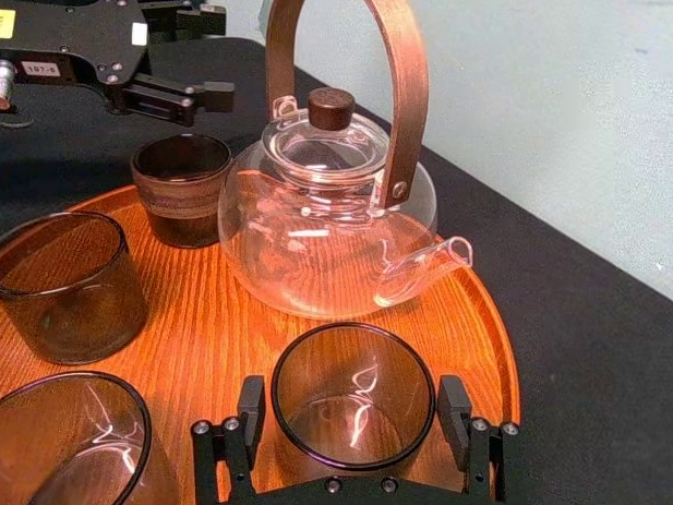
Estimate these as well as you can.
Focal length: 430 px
(1) Distance of the teapot at (333,225) from the lens in centimetres? Round it.
Solution: It's roughly 23 centimeters from the lens.
(2) In the actual world, the tray at (482,320) is how far from pixel (625,44) in centimetres? Round it.
Solution: About 21 centimeters.
(3) Which of the two, the tray at (482,320) or pixel (386,488), is further from the camera?
Solution: the tray at (482,320)
(4) Give the depth of pixel (515,80) relative to the camera. Use centimetres. Round it.
Solution: 37 centimeters.
(5) How far is pixel (626,155) from where the picture was taken in centimetres? Round it.
Solution: Looks like 31 centimeters.
(6) Please determine whether pixel (625,44) is closer to the camera than pixel (340,454). (Y/N)
Solution: N.
